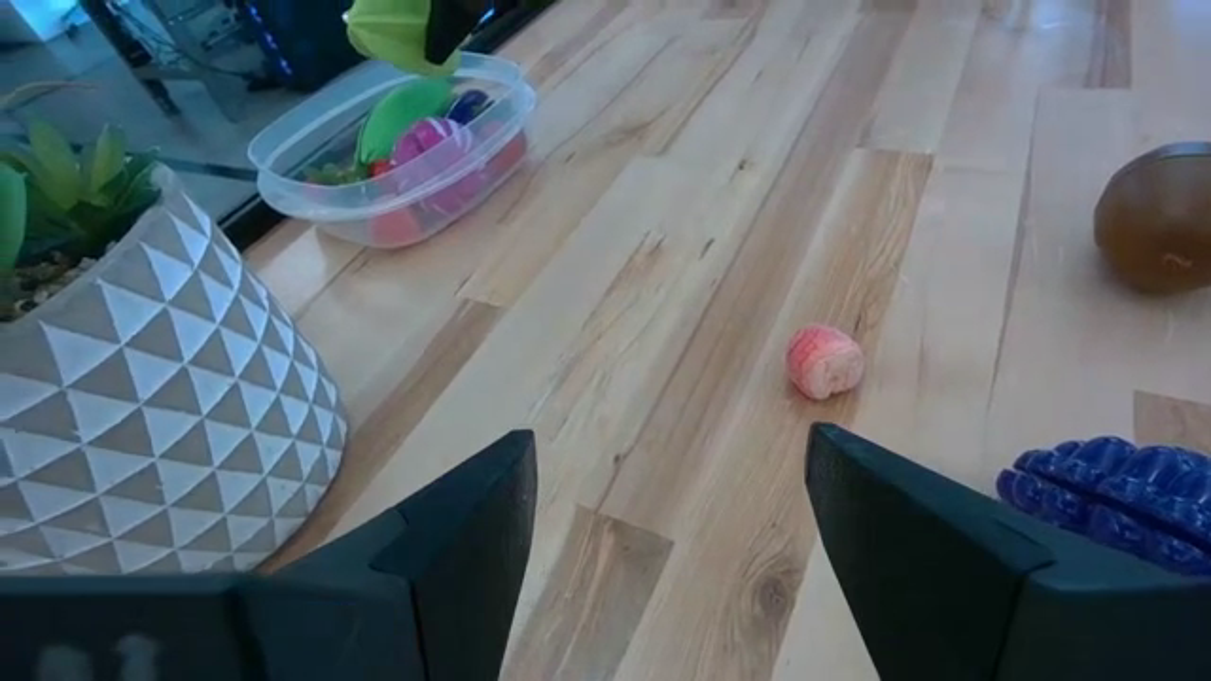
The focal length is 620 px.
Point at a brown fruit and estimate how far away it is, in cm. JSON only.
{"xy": [1155, 207], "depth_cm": 22.3}
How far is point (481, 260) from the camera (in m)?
0.355
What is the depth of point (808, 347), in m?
0.235
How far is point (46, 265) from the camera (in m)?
0.183
